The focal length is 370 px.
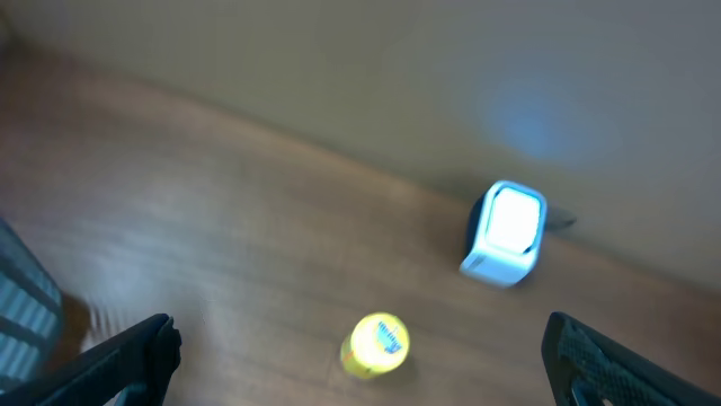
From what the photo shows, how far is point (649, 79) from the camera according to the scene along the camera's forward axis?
0.403 m

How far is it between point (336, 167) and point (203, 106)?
0.240 meters

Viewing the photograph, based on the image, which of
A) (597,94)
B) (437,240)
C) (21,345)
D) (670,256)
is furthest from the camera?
(670,256)

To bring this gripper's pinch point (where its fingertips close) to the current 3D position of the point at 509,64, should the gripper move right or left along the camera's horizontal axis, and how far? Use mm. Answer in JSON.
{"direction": "right", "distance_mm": 178}

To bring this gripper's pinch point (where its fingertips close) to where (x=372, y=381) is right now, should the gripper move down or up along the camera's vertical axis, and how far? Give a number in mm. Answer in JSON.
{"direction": "down", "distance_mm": 178}

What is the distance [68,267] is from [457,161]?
53.4cm

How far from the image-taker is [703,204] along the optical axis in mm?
511

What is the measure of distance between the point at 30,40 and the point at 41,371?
0.527 m

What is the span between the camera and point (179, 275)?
44.6 cm

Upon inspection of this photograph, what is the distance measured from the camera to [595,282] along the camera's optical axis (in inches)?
23.27

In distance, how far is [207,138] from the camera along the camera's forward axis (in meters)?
0.564

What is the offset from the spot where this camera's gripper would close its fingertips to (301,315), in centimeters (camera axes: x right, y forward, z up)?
(-7.4, 36.0, -10.5)

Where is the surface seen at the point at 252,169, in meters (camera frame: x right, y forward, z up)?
(-0.164, 0.553, 0.052)

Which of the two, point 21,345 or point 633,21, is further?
point 633,21

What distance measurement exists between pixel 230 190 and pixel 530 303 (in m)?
0.471

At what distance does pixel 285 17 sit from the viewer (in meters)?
0.452

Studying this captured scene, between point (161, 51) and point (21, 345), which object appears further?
point (161, 51)

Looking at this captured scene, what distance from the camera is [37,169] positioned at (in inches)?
18.68

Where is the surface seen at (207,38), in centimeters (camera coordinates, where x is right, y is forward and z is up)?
(-21.2, 50.2, 22.8)

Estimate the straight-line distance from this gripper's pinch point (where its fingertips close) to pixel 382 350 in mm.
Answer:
284

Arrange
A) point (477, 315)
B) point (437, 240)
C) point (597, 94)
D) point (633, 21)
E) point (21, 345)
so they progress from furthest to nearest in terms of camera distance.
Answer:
point (437, 240), point (477, 315), point (597, 94), point (633, 21), point (21, 345)

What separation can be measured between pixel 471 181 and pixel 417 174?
8.8cm

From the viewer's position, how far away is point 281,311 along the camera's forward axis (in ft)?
1.484

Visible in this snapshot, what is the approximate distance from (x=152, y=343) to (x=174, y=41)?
552 mm

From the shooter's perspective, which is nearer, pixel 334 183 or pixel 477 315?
pixel 477 315

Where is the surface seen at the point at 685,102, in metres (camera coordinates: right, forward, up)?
(0.369, 0.411, 0.116)

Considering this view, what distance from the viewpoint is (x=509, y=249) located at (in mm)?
503
